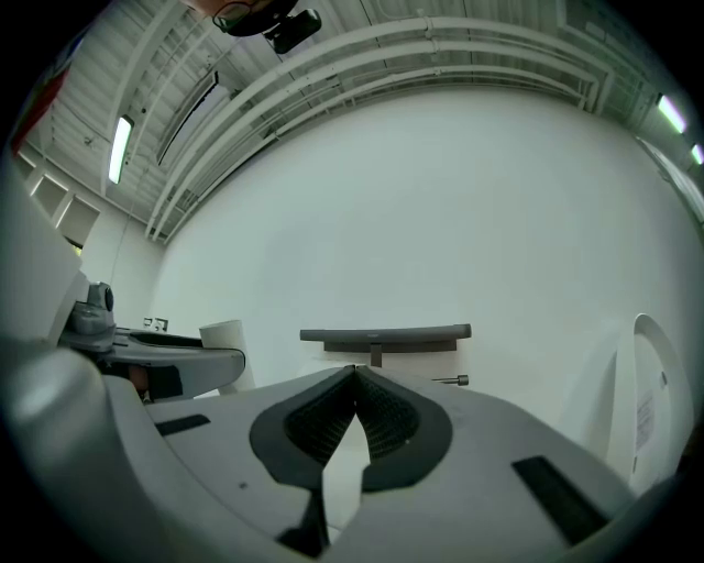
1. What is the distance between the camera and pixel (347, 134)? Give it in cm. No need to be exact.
approx. 69 cm
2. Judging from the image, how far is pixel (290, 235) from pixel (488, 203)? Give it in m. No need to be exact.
approx. 0.61 m
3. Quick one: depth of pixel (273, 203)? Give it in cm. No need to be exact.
approx. 67 cm
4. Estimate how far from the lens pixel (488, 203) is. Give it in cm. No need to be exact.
approx. 34 cm
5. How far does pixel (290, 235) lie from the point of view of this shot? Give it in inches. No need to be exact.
approx. 21 in
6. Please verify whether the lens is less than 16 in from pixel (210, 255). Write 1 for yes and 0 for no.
0
